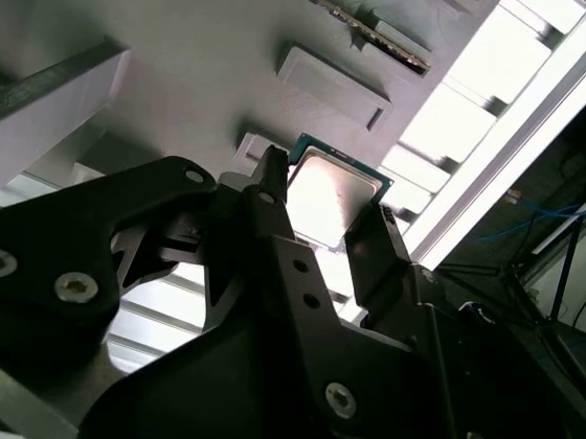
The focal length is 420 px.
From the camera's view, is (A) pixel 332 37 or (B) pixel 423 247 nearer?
(A) pixel 332 37

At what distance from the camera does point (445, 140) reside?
0.23 m

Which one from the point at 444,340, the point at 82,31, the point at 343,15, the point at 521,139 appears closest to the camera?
the point at 444,340

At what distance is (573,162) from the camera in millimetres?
1165

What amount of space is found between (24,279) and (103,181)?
3.4 cm

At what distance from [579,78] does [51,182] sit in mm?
300

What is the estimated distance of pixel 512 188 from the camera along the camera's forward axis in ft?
4.00

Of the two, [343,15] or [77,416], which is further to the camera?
[343,15]

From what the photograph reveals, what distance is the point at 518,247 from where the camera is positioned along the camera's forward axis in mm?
1326

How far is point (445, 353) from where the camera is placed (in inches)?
3.29

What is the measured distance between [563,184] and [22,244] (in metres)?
1.42

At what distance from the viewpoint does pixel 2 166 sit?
12.8 cm

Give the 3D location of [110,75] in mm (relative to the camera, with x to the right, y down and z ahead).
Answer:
(-88, -69, 198)

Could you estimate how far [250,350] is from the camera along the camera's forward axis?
73 millimetres

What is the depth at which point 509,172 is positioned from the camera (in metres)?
0.24

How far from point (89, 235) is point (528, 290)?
140.1 centimetres

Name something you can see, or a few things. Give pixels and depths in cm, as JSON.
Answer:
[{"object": "slats", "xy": [525, 38], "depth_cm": 20.5}]

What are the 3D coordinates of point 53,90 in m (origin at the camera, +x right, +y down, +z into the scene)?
(-0.083, -0.045, 0.143)
